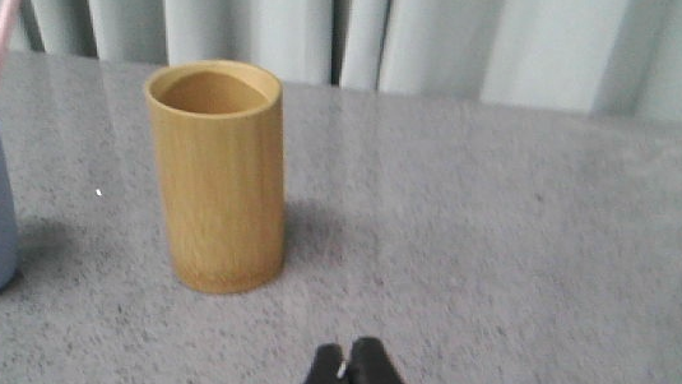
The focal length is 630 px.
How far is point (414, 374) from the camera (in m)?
0.367
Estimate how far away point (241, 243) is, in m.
0.390
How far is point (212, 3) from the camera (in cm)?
69.6
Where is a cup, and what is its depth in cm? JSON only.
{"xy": [226, 126], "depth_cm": 34.3}
